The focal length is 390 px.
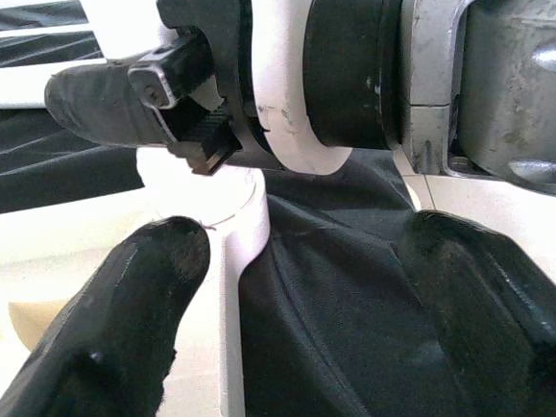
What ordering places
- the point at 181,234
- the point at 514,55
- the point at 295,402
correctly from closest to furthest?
the point at 514,55, the point at 181,234, the point at 295,402

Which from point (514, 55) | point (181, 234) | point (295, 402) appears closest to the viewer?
point (514, 55)

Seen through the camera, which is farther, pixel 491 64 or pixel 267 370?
pixel 267 370

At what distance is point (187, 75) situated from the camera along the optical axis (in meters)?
0.089

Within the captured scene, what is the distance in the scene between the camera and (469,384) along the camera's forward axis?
0.230 ft

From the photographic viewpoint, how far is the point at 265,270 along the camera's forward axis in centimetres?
19.4

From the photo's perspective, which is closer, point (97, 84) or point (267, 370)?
point (97, 84)

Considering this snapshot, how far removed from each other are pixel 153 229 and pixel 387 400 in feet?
0.408

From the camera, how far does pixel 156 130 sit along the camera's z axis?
103 millimetres

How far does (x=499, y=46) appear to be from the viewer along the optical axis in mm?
65

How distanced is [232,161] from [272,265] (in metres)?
0.094

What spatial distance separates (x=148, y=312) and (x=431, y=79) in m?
0.067

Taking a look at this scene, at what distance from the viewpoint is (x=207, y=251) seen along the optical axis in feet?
0.327

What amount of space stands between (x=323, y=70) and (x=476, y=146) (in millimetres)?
35

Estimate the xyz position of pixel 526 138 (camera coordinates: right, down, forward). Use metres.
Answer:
(0.043, -0.012, 0.068)

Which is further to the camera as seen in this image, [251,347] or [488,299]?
[251,347]

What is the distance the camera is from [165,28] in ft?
0.323

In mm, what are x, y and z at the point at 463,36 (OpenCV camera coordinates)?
(33, -31, 70)

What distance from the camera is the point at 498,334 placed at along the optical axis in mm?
64

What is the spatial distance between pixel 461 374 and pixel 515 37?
0.194 feet

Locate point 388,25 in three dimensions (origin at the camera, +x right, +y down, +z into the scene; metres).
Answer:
(0.022, -0.036, 0.077)

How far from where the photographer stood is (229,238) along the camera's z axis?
0.607 ft
